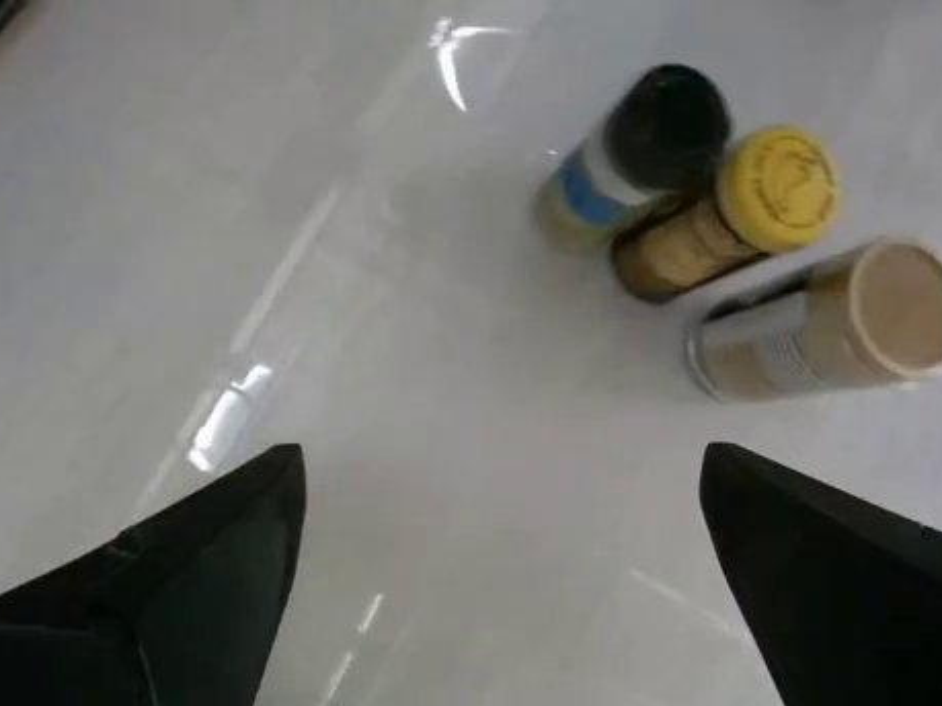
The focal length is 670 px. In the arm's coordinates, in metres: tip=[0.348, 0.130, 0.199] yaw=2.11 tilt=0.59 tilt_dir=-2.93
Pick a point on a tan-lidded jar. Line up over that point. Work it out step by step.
Tan-lidded jar: pixel (858, 325)
Going straight down, the gripper lands at: (381, 493)
Offset right in the picture ≈ 0.169 m
Offset up in the picture ≈ 0.062 m
Picture right, in the arm's axes = (cos(yaw), sin(yaw)) = (cos(2.11), sin(2.11)) = (-0.513, 0.858)
Picture up, in the arm's axes = (-sin(yaw), cos(yaw)) = (-0.858, -0.513)
Move = offset right × picture right + offset up × picture up = 0.169 × (-0.513, 0.858) + 0.062 × (-0.858, -0.513) = (-0.140, 0.113) m
Goal = tip + move = (0.348, 0.130) + (-0.140, 0.113) = (0.208, 0.243) m
Length of the move = √((-0.140)² + 0.113²) = 0.180 m
Lined up to begin with (within 0.02 m)? 0.180 ≥ 0.02, so no
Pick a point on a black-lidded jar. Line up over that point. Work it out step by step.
Black-lidded jar: pixel (645, 161)
Going straight down, the gripper lands at: (381, 493)
Offset right in the picture ≈ 0.087 m
Offset up in the picture ≈ 0.124 m
Picture right, in the arm's axes = (cos(yaw), sin(yaw)) = (cos(2.11), sin(2.11)) = (-0.513, 0.858)
Picture up, in the arm's axes = (-sin(yaw), cos(yaw)) = (-0.858, -0.513)
Move = offset right × picture right + offset up × picture up = 0.087 × (-0.513, 0.858) + 0.124 × (-0.858, -0.513) = (-0.151, 0.011) m
Goal = tip + move = (0.348, 0.130) + (-0.151, 0.011) = (0.197, 0.141) m
Length of the move = √((-0.151)² + 0.011²) = 0.151 m
Lined up to begin with (within 0.02 m)? 0.151 ≥ 0.02, so no
